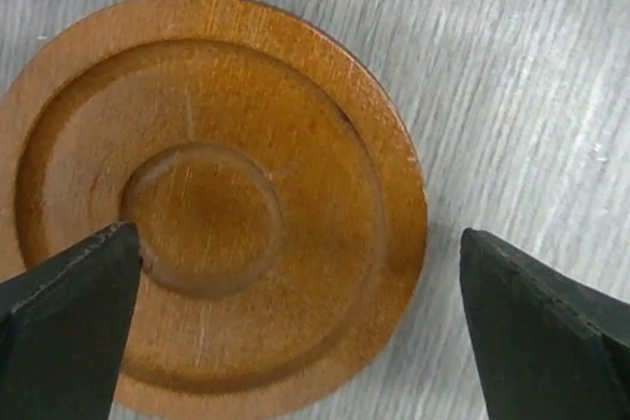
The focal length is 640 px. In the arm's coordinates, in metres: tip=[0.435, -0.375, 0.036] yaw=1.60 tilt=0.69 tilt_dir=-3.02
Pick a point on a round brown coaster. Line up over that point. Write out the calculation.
Round brown coaster: pixel (193, 122)
Spot straight below the gripper: (299, 233)
Offset right in the picture ≈ -0.025 m
Offset up in the picture ≈ 0.027 m
Picture right, in the arm's axes = (cos(yaw), sin(yaw)) = (cos(1.60), sin(1.60)) = (-0.029, 1.000)
Picture up, in the arm's axes = (-sin(yaw), cos(yaw)) = (-1.000, -0.029)
Move = offset right · picture right + offset up · picture up = -0.025 · (-0.029, 1.000) + 0.027 · (-1.000, -0.029) = (-0.026, -0.026) m
New position = tip + move = (0.435, -0.375) + (-0.026, -0.026) = (0.409, -0.401) m
Length of the move = √((-0.026)² + (-0.026)²) = 0.037 m
Already lined up (within 0.02 m)? 0.037 ≥ 0.02, so no
